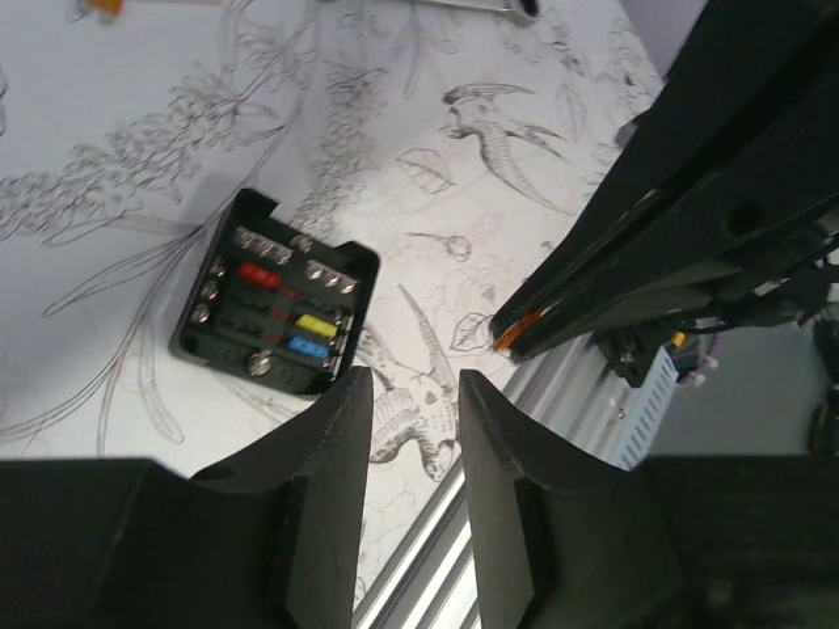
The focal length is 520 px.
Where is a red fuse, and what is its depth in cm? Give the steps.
Pixel: (254, 274)
Edge pixels: (240, 268), (278, 284)
Apparent size = sqrt((278 - 240)^2 + (284 - 268)^2) = 41 px
Actual size: about 1.9 cm
Depth = focal length * actual size / apparent size = 520 * 1.9 / 41 = 24.1 cm
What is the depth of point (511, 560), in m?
0.069
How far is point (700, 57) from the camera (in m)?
0.126
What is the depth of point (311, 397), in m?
0.273
